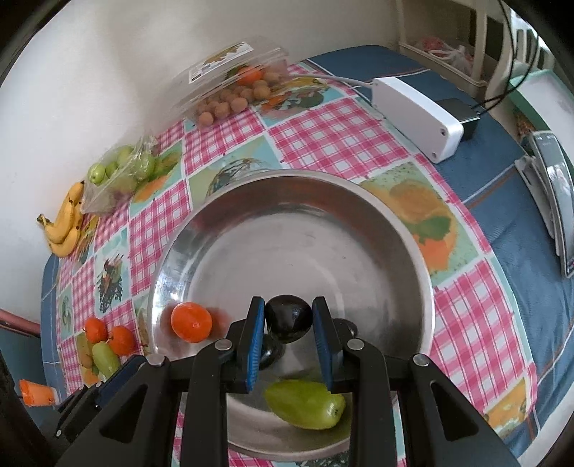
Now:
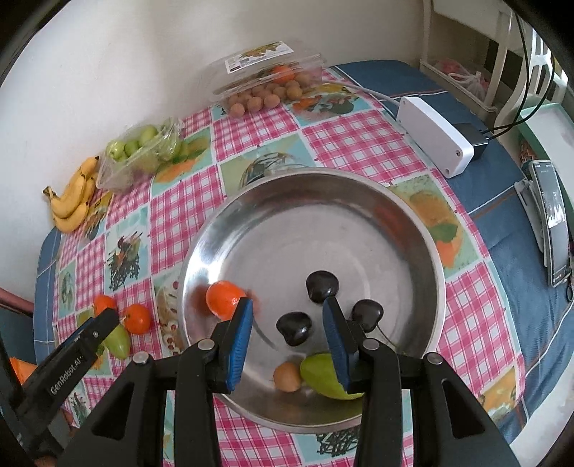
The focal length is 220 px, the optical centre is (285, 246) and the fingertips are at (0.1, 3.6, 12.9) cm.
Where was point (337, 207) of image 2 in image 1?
[302, 212]
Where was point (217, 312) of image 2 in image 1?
[182, 335]
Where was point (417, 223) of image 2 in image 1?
[393, 221]
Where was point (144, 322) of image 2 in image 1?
[126, 344]
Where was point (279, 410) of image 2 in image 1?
[254, 436]
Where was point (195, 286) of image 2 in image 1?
[163, 308]
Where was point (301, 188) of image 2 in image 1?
[263, 194]
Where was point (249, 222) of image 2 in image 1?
[212, 237]
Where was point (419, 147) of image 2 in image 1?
[400, 132]
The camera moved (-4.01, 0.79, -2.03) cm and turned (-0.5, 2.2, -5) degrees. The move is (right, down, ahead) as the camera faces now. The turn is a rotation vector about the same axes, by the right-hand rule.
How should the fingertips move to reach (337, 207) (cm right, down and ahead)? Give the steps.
Match in image 1: (302, 212)
Lens distortion: small
With the camera's turn undone = (302, 212) rotated by (0.5, -2.2, 5) degrees = (297, 211)
Shift in x = 297 - 337 = -40 px
Pixels from centre = 297 - 285 = 12 px
Depth = (focal length * move right - pixels from centre * move ahead) / shift = (220 * (-4.01) - 12 * (-2.03)) / (-40) = (-882.2 - (-24.36)) / (-40) = -857.84 / (-40) = 21.4 cm
Right of the camera ≈ 5.2 cm
Down from the camera ≈ -3.9 cm
Offset = (right, down, depth) - fingertips = (5.2, -3.9, 21.4) - (0.1, 3.6, 12.9) = (5.1, -7.5, 8.5) cm
Between the fingers? no
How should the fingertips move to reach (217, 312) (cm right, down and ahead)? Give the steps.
Match in image 1: (182, 335)
Lens distortion: too large to triangulate
Depth by eye ≈ 17.4 cm
Right of the camera ≈ -5.7 cm
Down from the camera ≈ 5.6 cm
Offset = (right, down, depth) - fingertips = (-5.7, 5.6, 17.4) - (0.1, 3.6, 12.9) = (-5.8, 2.0, 4.5) cm
Between the fingers? no
